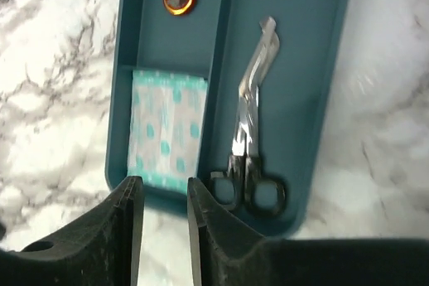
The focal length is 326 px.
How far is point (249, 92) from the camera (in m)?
0.241
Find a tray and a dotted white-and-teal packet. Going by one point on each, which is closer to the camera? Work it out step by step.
Tray: at (298, 41), depth ≈ 22.3 cm
Dotted white-and-teal packet: at (167, 128), depth ≈ 26.7 cm
Depths: 22.3 < 26.7
Answer: tray
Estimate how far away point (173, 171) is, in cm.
27.1
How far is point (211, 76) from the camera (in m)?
0.239
